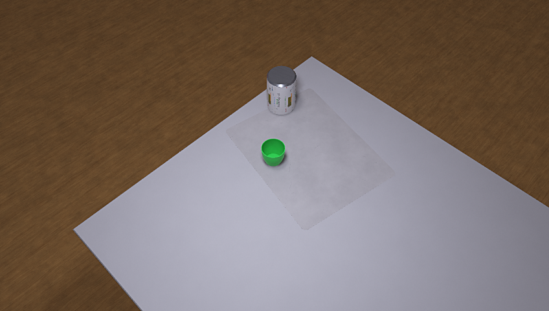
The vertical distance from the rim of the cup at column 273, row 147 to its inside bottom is 5 cm.
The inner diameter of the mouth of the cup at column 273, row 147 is 5 cm.
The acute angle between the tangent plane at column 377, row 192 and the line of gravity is 90°.
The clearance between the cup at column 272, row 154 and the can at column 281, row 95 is 11 cm.
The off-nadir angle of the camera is 36°.
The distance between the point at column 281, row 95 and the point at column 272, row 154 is 15 cm.
